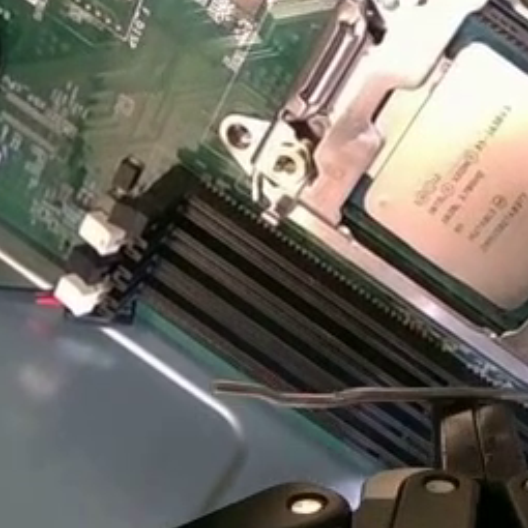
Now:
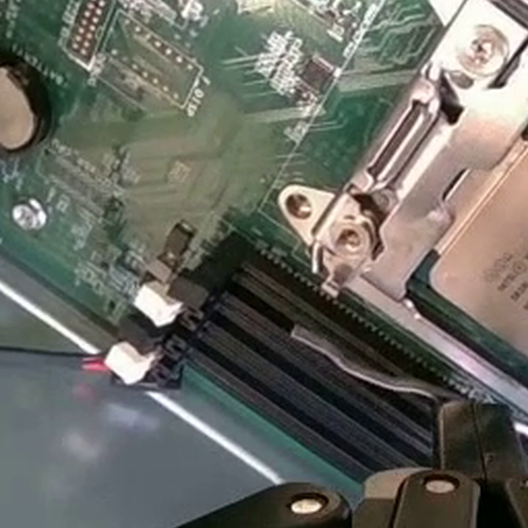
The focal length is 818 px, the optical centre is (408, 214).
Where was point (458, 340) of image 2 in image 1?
[394, 267]
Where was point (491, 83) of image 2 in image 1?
[415, 3]
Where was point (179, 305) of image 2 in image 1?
[122, 234]
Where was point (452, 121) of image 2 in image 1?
[377, 41]
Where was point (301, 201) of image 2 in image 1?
[241, 132]
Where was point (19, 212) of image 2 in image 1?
out of view
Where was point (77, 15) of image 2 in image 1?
out of view
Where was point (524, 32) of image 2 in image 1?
out of view
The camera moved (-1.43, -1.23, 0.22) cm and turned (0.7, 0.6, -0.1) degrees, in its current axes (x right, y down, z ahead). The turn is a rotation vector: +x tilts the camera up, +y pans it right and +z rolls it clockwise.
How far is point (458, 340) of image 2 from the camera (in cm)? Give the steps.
In image 1: (394, 267)
Lens distortion: small
Corrected for the turn = (394, 267) rotated by (-0.7, -0.6, 0.1) degrees = (385, 277)
Disparity in x = 385 - 458 = -73 px
Pixels from centre = 385 - 408 = -23 px
Depth = (focal length · move right - pixels from centre · move ahead) / disparity = (818 · (-1.43) - (-23) · 0.22) / (-73) = (-1169.74 - (-5.06)) / (-73) = -1164.68 / (-73) = 16.0 cm
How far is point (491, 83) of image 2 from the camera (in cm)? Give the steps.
In image 1: (415, 3)
Lens distortion: small
Corrected for the turn = (415, 3) rotated by (-0.7, -0.6, 0.1) degrees = (407, 14)
Disparity in x = 407 - 491 = -84 px
Pixels from centre = 407 - 408 = -1 px
Depth = (focal length · move right - pixels from centre · move ahead) / disparity = (818 · (-1.43) - (-1) · 0.22) / (-84) = (-1169.74 - (-0.22)) / (-84) = -1169.52 / (-84) = 13.9 cm
